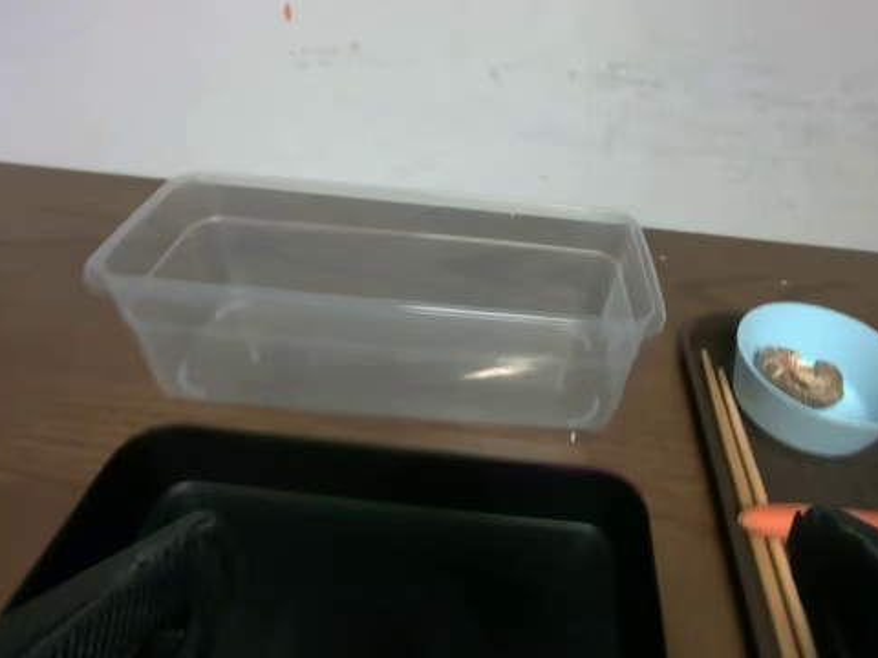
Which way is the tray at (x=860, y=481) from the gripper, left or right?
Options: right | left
right
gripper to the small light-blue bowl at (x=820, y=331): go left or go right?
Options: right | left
right
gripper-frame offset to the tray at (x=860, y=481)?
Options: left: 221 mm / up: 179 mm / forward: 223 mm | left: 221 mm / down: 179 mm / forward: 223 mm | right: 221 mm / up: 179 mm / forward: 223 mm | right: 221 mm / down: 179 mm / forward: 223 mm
right: 221 mm / down: 179 mm / forward: 223 mm
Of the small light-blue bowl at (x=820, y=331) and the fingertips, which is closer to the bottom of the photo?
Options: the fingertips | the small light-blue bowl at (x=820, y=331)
the fingertips
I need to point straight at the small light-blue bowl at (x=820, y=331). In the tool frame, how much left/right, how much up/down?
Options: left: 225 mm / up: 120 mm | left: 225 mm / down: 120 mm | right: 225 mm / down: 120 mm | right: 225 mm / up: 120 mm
right: 225 mm / down: 120 mm
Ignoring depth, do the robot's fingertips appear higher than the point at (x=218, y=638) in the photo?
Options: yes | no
yes
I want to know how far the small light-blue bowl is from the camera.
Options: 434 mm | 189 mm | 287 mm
434 mm
